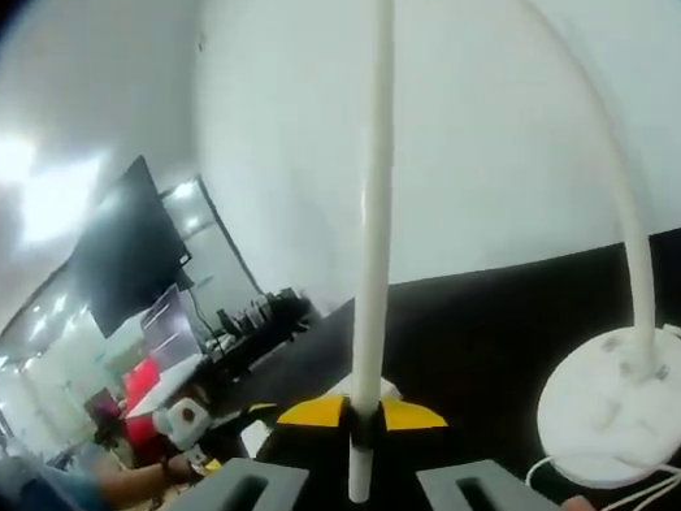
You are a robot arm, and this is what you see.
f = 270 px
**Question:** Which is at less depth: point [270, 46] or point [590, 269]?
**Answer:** point [590, 269]

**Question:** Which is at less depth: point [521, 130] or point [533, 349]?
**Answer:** point [533, 349]

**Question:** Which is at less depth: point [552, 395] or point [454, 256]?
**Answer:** point [552, 395]

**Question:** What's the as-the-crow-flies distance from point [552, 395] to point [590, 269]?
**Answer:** roughly 22.0 centimetres

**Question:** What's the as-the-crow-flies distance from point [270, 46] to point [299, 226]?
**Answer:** roughly 75.2 centimetres

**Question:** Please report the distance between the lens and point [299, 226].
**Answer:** roughly 118.4 centimetres

